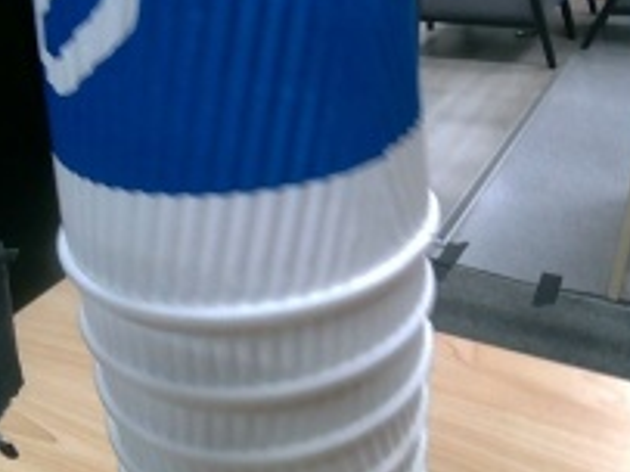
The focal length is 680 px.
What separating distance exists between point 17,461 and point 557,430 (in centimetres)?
31.9

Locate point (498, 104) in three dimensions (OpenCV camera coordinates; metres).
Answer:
(0.719, -0.523, 2.704)

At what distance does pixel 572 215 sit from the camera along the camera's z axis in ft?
6.320

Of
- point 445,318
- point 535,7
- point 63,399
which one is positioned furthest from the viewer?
point 535,7

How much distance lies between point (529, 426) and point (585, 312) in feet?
4.075

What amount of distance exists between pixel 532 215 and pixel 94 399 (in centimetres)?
168.7

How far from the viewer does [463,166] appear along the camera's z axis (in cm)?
223.5

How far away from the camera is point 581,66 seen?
3060mm

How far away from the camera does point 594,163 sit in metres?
2.205

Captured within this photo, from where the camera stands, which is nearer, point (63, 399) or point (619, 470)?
point (619, 470)

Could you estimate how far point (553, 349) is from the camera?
1450 mm

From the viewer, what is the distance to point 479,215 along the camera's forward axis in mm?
1948

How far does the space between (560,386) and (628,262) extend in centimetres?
127.9

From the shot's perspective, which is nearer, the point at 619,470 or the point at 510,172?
the point at 619,470

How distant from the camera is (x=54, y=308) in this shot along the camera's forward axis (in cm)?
52.3

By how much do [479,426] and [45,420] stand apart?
0.269 metres

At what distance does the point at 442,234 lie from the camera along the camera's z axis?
1867mm

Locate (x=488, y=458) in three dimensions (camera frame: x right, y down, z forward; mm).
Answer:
(97, 125, 385)

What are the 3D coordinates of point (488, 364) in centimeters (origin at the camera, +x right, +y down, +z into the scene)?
(11.4, 8.5, 45.1)

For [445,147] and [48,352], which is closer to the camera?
[48,352]

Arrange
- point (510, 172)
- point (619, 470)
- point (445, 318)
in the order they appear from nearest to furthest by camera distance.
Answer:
point (619, 470) → point (445, 318) → point (510, 172)

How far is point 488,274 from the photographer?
5.553 ft

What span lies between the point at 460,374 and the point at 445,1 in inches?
115.85
